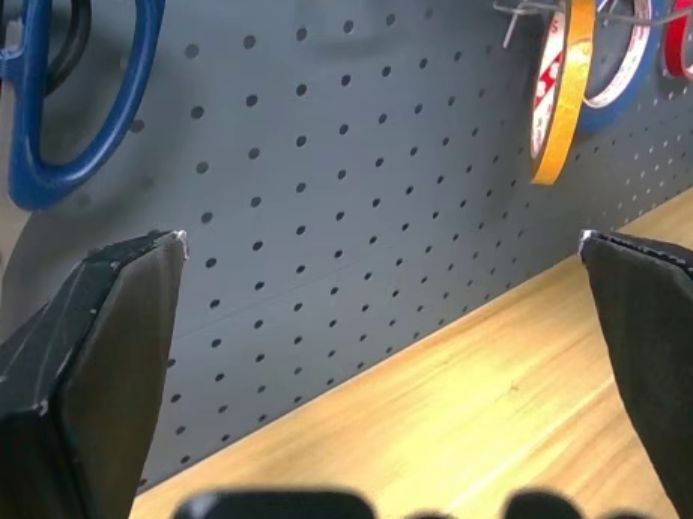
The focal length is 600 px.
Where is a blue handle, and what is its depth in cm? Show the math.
Pixel: (41, 182)
Endpoints: (1, 54), (142, 97)
Span in the image = √((142 − 1)² + (97 − 54)²) = 147 px
Physical span ≈ 3.8 cm
Depth = focal length × physical span ÷ span in the image = 600 × 3.8 ÷ 147 = 15.5 cm
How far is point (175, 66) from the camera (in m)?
0.215
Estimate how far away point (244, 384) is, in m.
0.322
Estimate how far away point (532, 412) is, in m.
0.361
